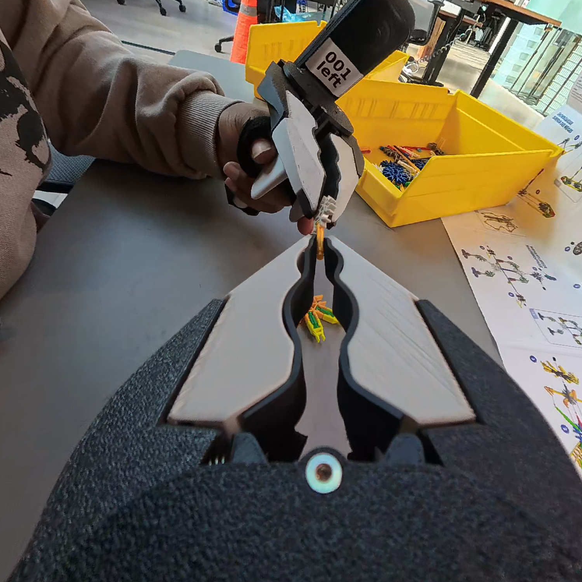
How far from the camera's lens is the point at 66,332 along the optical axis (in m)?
0.23

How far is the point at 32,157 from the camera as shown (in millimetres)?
257

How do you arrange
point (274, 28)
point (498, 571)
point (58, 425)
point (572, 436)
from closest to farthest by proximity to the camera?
point (498, 571) < point (58, 425) < point (572, 436) < point (274, 28)

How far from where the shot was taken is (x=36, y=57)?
28.5 centimetres

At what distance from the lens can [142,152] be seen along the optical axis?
1.090ft

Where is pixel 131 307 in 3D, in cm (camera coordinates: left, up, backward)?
(11.6, -1.0, -24.9)

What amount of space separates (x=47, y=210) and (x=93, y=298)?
6.79 inches

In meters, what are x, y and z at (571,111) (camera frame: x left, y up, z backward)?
(-0.415, 0.267, -0.405)

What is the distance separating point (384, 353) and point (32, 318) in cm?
24.9

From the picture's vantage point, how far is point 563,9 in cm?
365.5

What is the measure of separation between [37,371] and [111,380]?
4.1 cm

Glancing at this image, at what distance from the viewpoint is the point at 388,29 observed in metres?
0.20

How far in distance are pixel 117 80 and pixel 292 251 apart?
0.966 ft

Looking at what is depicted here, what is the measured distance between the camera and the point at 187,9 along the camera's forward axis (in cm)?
346.0

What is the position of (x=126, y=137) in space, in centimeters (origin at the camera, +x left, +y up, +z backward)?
(15.9, 15.3, -31.9)

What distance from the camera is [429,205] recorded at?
36.3cm

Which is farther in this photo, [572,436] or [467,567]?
[572,436]

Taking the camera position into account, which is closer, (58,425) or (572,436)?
(58,425)

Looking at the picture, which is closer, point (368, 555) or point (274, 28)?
point (368, 555)

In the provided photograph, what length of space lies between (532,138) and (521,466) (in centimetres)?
54.9

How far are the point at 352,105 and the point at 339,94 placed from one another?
0.21 metres

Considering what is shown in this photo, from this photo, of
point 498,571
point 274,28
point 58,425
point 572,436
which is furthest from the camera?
point 274,28

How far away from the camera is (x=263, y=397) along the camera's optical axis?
0.231 ft
